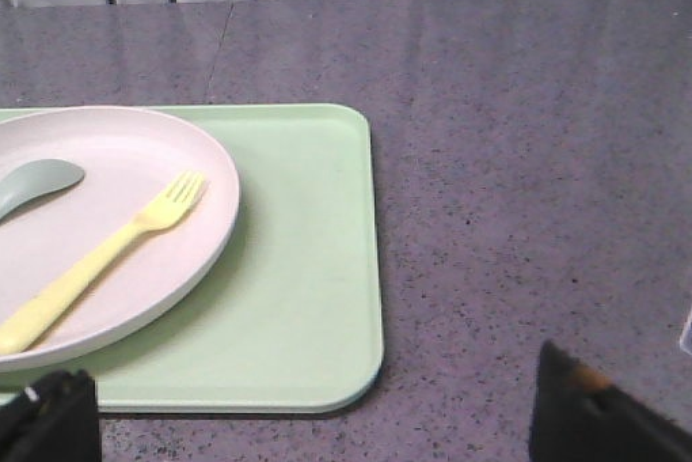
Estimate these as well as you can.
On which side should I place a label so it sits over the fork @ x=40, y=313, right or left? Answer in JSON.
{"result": "left"}

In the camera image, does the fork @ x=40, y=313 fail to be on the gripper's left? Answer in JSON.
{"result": "no"}

